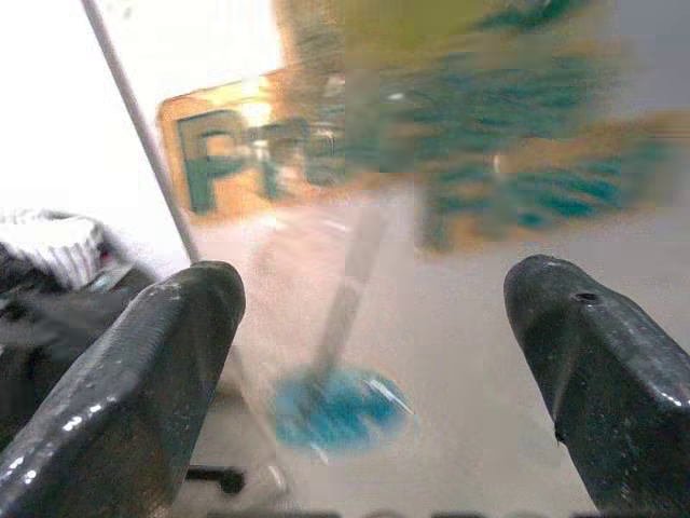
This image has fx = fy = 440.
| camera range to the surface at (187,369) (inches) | 2.9 |
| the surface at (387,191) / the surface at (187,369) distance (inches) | 9.3 |
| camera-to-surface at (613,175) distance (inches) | 10.2 |
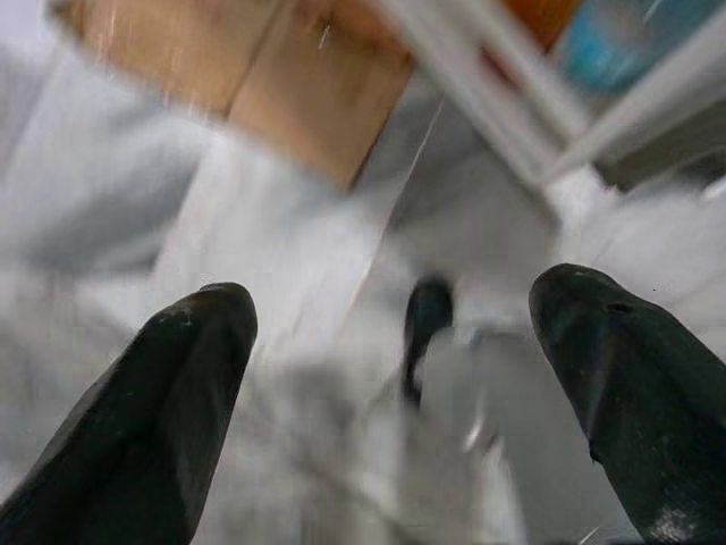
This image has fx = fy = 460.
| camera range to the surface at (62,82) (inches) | 28.9 |
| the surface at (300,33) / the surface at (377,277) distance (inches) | 15.0 |
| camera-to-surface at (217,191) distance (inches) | 27.6 |
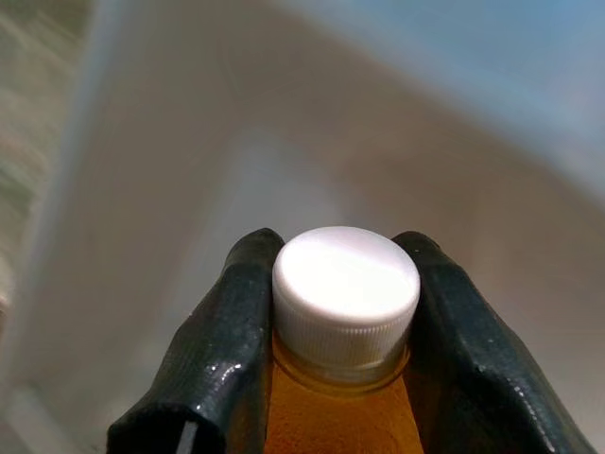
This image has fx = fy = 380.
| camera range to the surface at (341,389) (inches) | 2.7 |
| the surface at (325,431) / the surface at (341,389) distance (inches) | 0.5 |
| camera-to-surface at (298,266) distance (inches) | 2.8 |
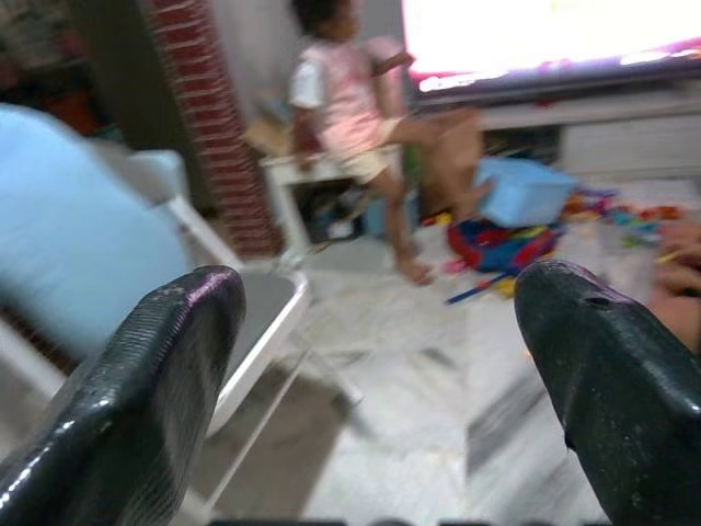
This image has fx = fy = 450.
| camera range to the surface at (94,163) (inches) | 31.9 |
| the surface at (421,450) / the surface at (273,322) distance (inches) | 18.2 |
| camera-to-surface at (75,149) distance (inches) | 31.3 |
